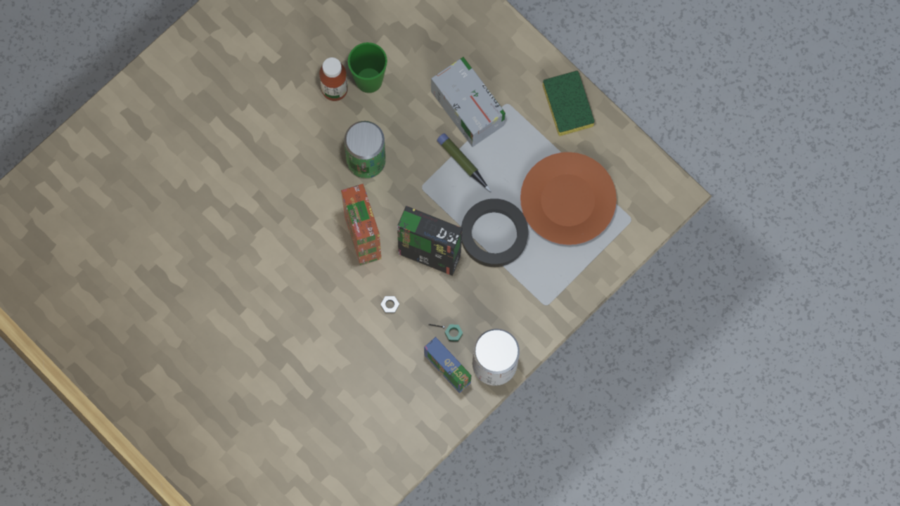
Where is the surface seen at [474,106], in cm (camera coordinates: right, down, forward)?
(4.1, -24.3, 366.7)

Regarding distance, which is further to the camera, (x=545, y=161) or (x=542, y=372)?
(x=542, y=372)

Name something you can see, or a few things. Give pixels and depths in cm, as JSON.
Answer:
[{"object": "can", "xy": [496, 356], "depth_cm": 353.3}]

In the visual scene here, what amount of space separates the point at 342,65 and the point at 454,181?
0.885ft

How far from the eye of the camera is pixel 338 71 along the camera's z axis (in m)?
3.637

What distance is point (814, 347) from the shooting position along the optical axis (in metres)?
4.416

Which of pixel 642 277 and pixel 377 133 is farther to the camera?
pixel 642 277

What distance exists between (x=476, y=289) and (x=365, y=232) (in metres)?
0.255

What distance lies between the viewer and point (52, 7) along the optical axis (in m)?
4.572

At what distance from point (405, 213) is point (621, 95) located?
114.5 cm

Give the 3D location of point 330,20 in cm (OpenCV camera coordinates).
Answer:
(-20.4, -39.7, 378.3)

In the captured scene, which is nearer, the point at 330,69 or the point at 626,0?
the point at 330,69

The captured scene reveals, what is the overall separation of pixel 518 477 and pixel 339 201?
0.890 meters

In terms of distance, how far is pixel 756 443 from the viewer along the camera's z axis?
4.369m

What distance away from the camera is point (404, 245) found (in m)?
3.607

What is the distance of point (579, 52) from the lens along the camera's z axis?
4561 mm

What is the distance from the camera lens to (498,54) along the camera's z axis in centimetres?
377.1

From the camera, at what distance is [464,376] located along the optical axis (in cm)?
356.7
